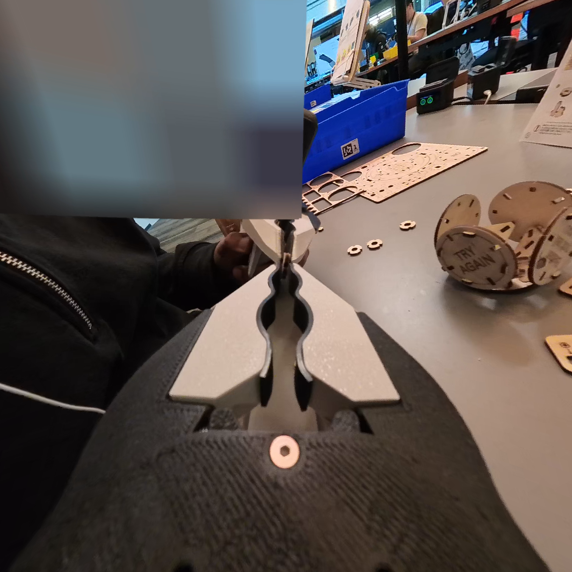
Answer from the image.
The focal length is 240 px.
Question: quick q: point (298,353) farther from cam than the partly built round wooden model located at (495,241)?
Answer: no

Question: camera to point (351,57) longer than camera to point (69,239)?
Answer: yes

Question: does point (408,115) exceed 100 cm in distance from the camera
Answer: no

